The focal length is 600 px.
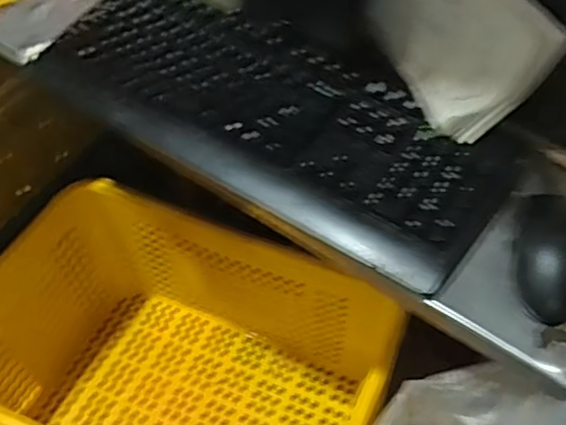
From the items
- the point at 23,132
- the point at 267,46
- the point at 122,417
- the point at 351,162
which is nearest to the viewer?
the point at 351,162

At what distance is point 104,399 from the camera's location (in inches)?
37.26

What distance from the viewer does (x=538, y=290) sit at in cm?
43.3

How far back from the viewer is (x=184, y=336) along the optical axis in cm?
101.9

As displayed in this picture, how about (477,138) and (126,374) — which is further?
(126,374)

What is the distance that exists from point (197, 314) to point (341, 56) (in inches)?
23.67

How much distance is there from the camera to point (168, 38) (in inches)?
23.97

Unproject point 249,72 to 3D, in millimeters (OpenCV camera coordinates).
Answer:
(-30, -126, 574)

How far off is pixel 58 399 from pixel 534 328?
2.543 ft

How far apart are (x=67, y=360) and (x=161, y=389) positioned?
6.65 inches

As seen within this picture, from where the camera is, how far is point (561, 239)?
44.6cm

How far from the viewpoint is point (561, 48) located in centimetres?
46.1

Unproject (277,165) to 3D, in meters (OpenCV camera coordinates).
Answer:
(-0.004, -0.038, 0.514)

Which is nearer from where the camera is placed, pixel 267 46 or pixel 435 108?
pixel 435 108

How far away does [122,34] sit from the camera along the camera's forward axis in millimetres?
619

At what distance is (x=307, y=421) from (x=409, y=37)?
1.990 feet

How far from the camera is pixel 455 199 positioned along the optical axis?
46.9 centimetres

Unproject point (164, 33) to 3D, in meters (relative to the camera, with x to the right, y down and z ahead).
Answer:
(-0.111, -0.168, 0.613)

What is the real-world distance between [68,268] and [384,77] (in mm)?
597

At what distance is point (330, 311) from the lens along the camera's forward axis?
0.858 m

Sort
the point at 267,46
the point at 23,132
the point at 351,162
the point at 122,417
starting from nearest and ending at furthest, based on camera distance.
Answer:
the point at 351,162, the point at 267,46, the point at 23,132, the point at 122,417

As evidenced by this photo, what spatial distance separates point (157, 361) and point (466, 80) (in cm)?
69.5

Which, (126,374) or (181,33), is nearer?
(181,33)
